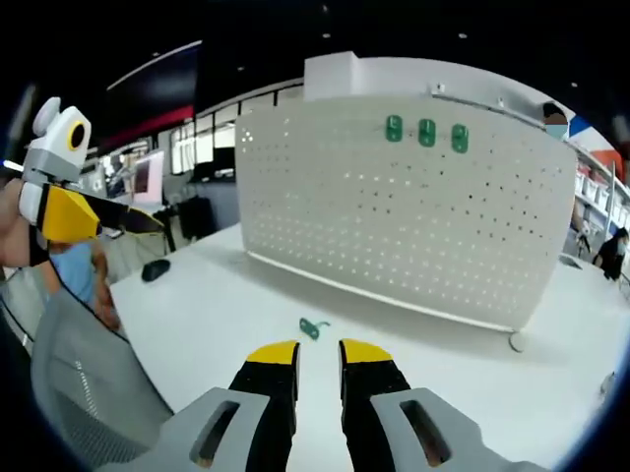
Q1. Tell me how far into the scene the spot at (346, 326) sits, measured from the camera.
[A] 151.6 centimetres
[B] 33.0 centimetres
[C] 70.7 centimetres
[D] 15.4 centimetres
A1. [B]

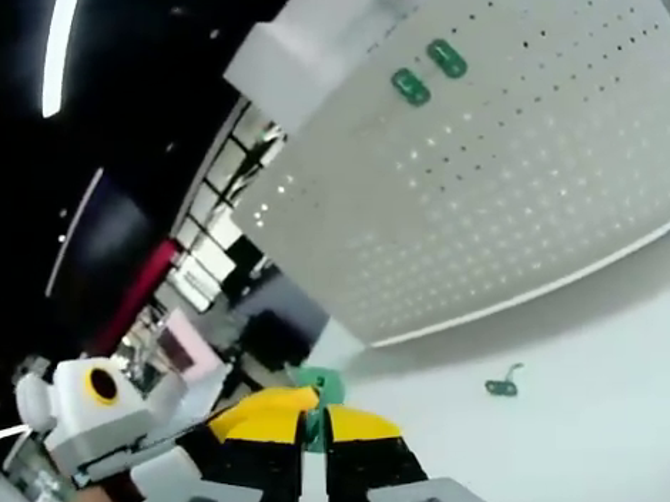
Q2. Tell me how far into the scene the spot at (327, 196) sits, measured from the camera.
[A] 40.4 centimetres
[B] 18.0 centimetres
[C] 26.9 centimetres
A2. [A]

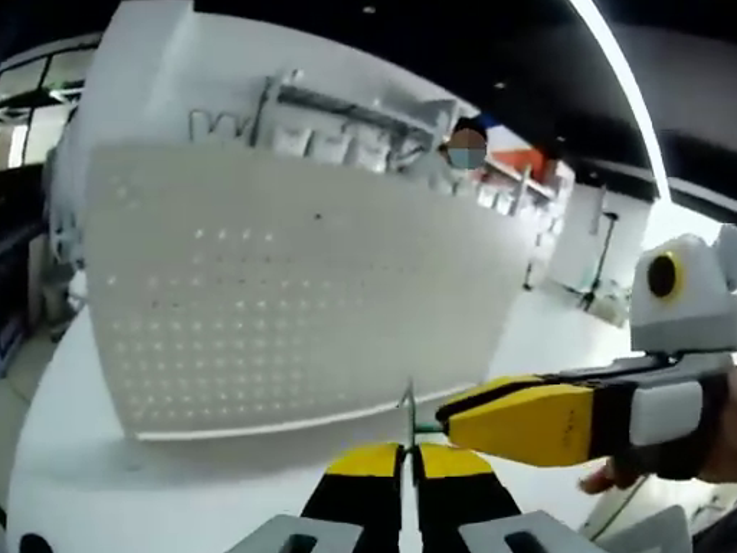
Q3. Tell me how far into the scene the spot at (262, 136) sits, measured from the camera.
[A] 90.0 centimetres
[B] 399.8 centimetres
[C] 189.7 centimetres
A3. [C]

